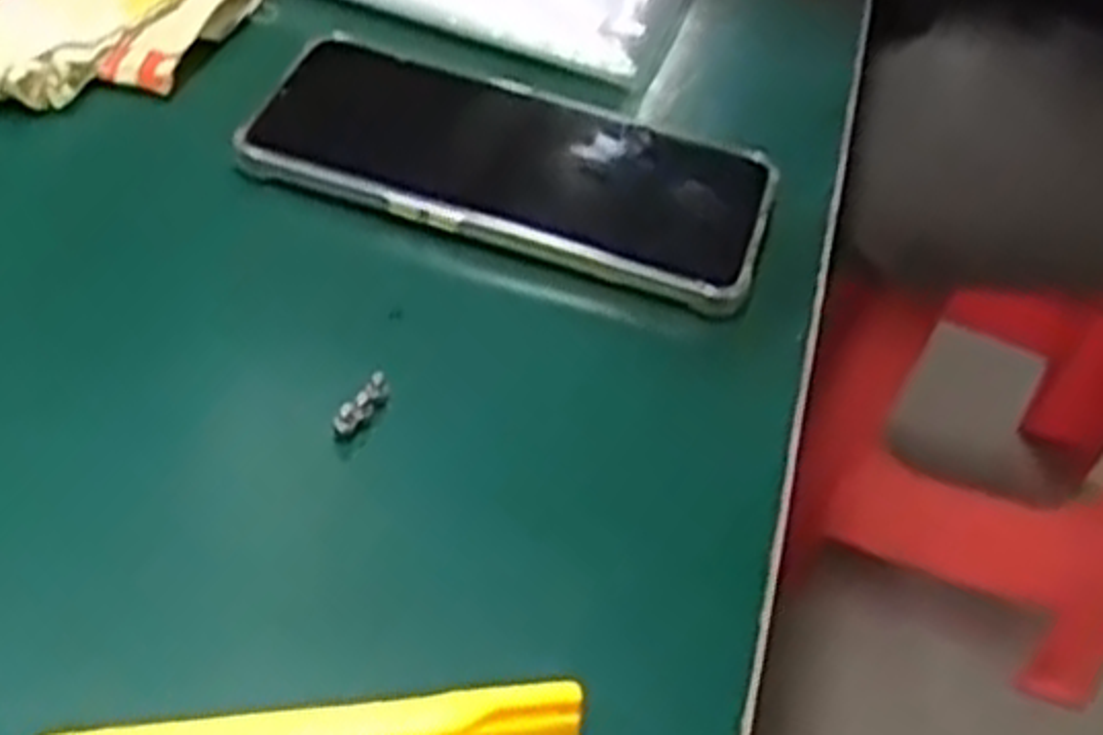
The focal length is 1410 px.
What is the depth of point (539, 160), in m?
0.453
